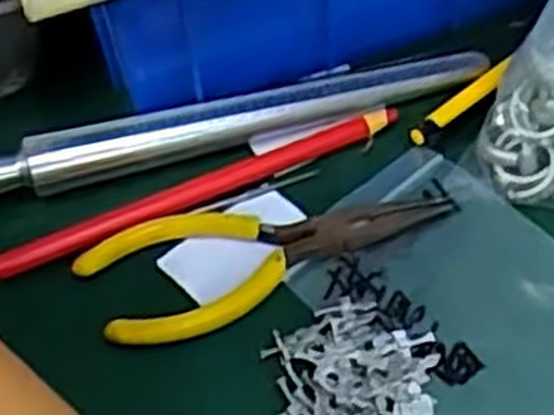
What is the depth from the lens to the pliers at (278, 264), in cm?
35.2
